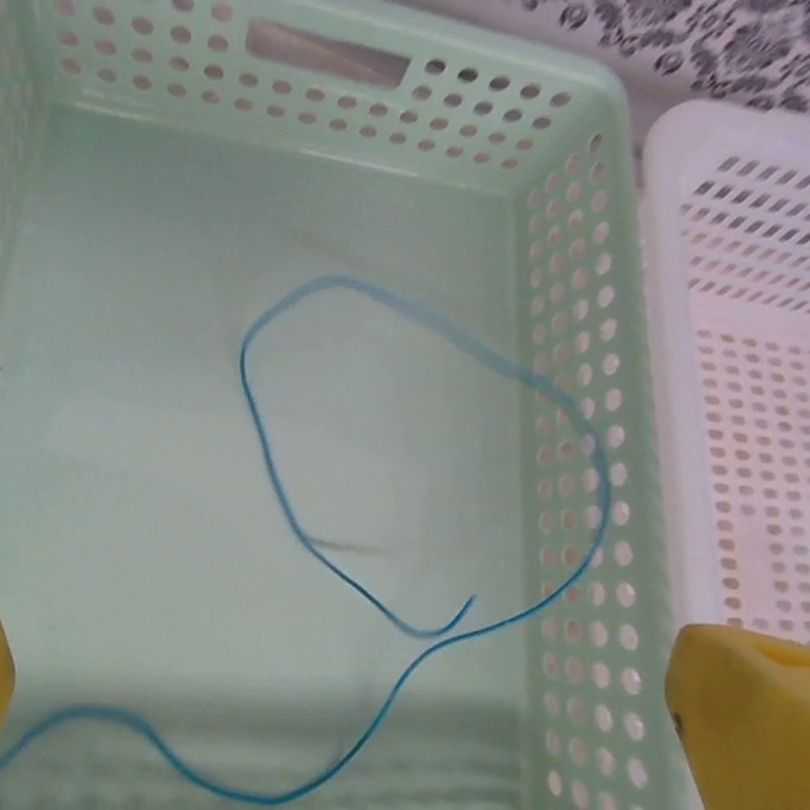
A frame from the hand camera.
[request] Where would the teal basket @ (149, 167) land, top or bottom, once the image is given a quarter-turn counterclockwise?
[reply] Bottom.
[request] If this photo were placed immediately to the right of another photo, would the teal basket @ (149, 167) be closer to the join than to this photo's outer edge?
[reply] Yes.
